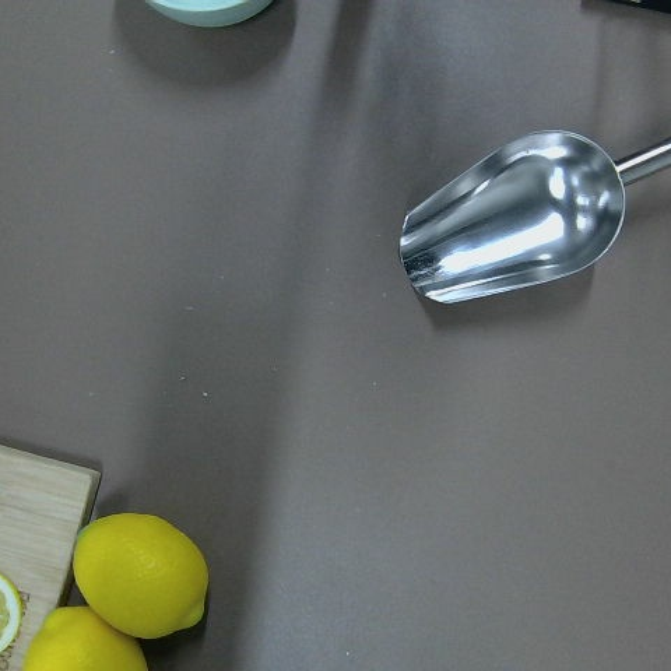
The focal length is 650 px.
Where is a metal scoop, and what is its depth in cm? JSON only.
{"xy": [534, 213], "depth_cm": 43.6}
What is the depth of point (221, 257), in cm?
46.0
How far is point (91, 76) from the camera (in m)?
0.474
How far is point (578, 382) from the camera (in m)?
0.449
